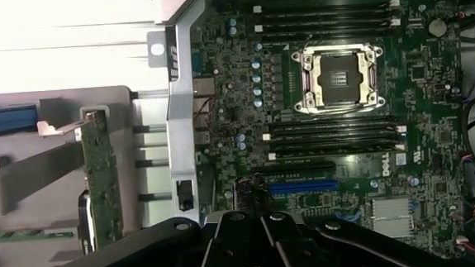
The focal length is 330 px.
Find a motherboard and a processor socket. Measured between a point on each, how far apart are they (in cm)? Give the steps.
Motherboard: pixel (327, 97), depth ≈ 35.9 cm
Processor socket: pixel (339, 78), depth ≈ 35.8 cm
Gap in the image plane ≈ 2.4 cm
Depth gap = 35.9 - 35.8 = 0.1 cm
Total distance = sqrt(gap in the image plane^2 + depth gap^2) = sqrt(2.4^2 + 0.1^2) = 2.4 cm
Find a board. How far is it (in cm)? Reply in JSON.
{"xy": [419, 64], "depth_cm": 36.3}
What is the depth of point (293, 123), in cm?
35.8
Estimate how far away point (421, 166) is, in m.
0.37
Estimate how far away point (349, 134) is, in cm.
35.9
